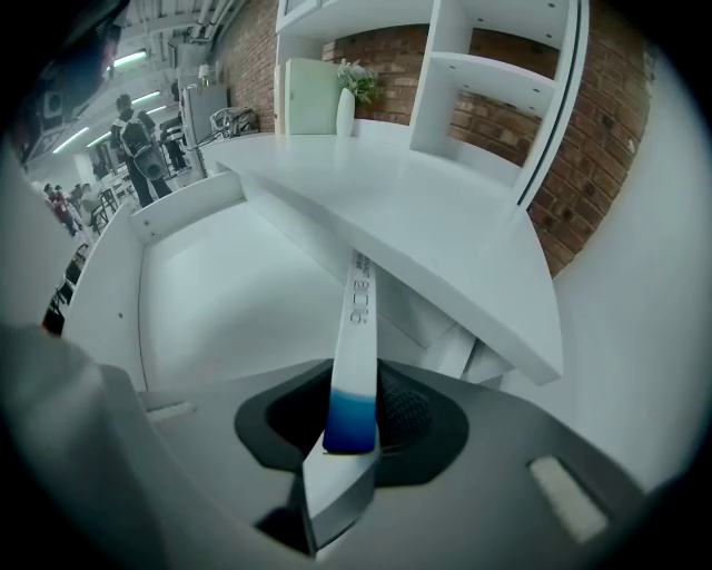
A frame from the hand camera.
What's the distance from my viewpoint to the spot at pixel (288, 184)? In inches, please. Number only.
5.2

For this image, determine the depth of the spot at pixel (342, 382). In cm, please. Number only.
8.1

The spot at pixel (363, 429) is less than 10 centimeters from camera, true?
Yes.

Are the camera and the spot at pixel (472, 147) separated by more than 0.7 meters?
No.

